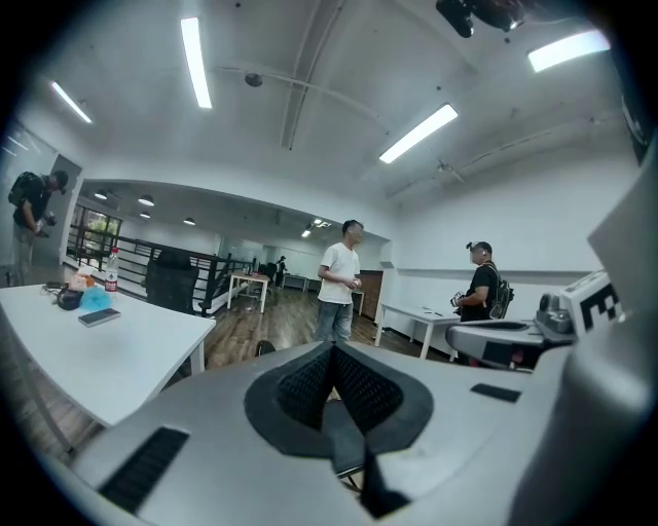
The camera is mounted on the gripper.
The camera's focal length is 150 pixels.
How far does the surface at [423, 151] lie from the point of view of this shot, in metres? 2.062 metres
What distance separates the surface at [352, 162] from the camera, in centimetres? 296.5 centimetres
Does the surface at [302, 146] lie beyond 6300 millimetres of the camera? No
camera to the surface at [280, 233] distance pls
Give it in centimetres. 583.7 centimetres
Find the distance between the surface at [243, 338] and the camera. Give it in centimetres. 188.1 centimetres
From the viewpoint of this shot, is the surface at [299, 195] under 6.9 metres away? Yes
